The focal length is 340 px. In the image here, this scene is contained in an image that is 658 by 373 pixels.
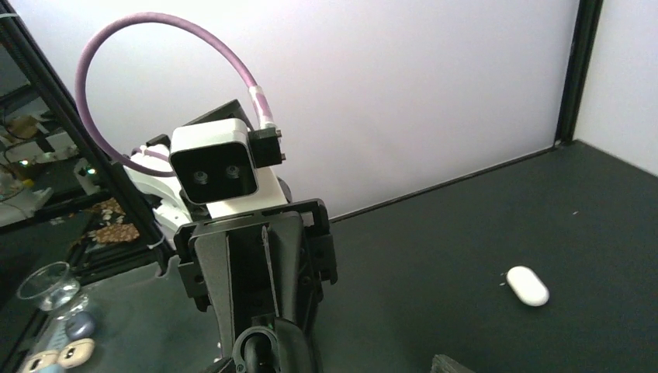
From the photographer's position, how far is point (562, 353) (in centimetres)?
43.2

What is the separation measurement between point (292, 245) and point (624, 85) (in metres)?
0.816

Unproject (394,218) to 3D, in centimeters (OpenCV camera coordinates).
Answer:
(14.7, 6.6, 71.5)

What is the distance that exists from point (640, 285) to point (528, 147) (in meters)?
0.440

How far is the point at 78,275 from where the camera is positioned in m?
0.787

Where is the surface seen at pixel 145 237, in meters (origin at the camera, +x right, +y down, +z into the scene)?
(-0.385, 0.106, 0.715)

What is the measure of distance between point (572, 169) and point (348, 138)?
1.604 feet

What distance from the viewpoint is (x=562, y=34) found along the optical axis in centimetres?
70.9

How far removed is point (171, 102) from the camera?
0.600m

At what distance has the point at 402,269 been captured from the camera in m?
0.600

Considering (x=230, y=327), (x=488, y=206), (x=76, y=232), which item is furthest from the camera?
(x=76, y=232)

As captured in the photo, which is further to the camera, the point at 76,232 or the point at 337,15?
the point at 76,232

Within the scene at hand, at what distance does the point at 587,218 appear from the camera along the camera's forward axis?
23.59 inches

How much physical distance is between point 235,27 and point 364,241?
45.5 cm

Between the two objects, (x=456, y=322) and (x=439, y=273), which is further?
(x=439, y=273)

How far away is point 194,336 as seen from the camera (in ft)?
1.880

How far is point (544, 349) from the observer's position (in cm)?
44.1

